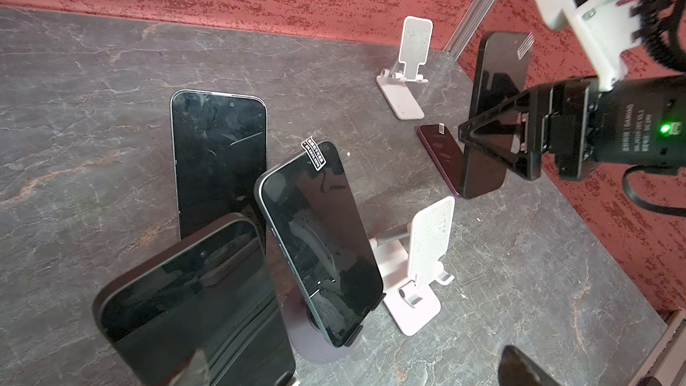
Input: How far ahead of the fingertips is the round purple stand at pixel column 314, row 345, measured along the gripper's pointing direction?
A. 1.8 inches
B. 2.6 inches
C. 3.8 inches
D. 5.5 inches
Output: D. 5.5 inches
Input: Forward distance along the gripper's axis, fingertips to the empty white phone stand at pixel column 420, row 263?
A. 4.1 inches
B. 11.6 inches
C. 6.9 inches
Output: C. 6.9 inches
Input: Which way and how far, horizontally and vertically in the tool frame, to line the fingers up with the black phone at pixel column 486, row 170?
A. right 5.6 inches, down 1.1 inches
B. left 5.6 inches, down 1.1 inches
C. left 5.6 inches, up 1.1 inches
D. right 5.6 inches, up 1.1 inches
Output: A. right 5.6 inches, down 1.1 inches
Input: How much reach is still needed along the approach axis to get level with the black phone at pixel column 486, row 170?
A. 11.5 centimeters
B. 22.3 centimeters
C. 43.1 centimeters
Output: B. 22.3 centimeters
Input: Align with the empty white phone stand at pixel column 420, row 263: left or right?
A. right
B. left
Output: A. right
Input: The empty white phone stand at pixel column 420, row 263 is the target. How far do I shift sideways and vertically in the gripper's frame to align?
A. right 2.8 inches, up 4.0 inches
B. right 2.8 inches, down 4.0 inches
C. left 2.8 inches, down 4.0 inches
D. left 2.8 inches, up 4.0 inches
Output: B. right 2.8 inches, down 4.0 inches
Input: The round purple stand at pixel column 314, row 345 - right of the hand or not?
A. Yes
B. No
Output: B. No
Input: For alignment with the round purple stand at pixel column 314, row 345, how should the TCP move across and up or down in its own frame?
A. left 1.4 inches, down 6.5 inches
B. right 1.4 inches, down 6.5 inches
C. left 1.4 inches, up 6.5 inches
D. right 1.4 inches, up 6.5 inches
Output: A. left 1.4 inches, down 6.5 inches
